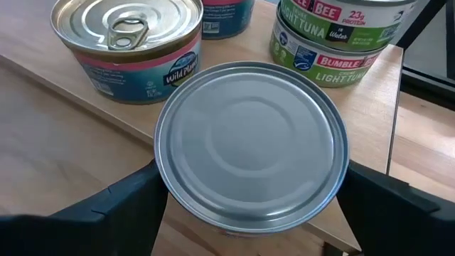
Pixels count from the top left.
The can at <131, 39> appears at a camera distance of 4.8 inches.
The gap from the gripper tips to the lid at <252, 153> is around 0.8 inches.
The left/right gap between the gripper fingers and the can at <131, 39> measures 2.5 inches to the left.
The up/down offset of the can at <131, 39> from the tool axis, in the tool frame, is 2.2 inches up.
